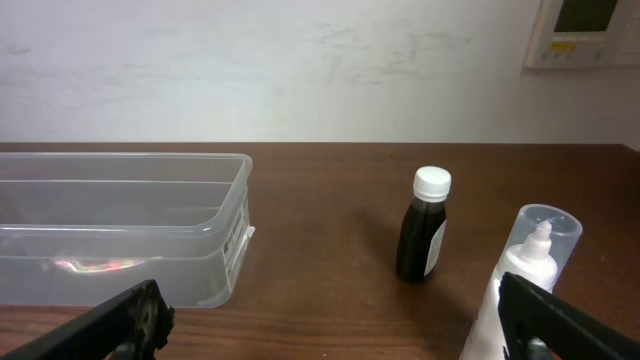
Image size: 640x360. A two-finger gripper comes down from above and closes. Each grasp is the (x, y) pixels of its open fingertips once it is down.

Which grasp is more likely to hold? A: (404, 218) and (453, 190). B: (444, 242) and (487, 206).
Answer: A

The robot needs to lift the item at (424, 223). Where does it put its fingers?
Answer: [[399, 199], [458, 211]]

